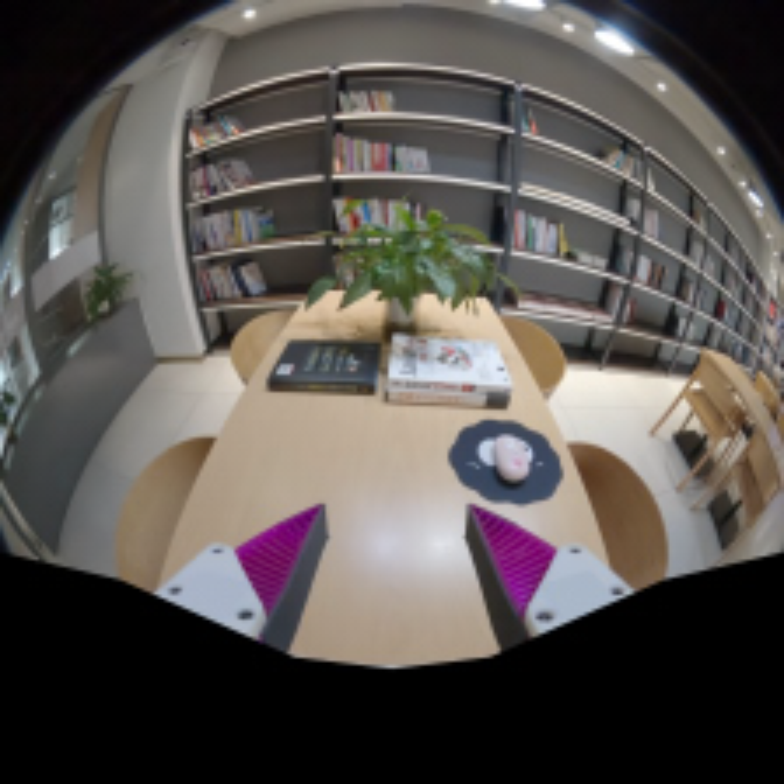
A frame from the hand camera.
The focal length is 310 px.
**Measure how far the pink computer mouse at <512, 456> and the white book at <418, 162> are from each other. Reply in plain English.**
I get 187.4 cm.

